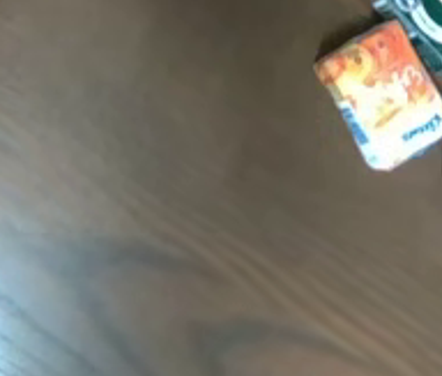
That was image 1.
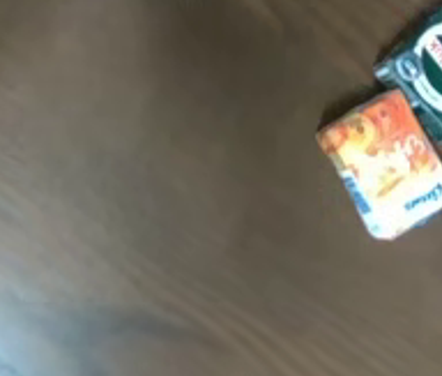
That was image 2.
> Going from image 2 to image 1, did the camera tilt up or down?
down
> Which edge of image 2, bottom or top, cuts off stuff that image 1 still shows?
bottom
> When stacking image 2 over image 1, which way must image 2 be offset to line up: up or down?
up
